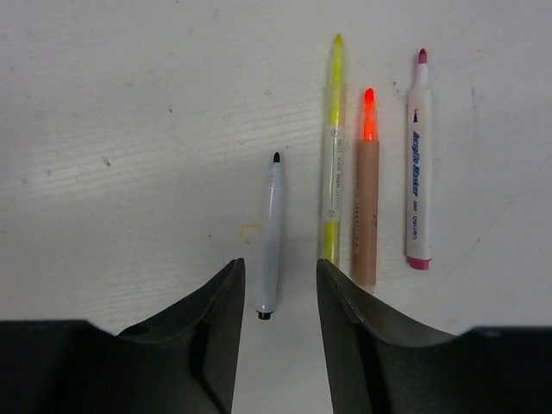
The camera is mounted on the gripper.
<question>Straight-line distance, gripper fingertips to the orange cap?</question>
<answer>83 mm.</answer>
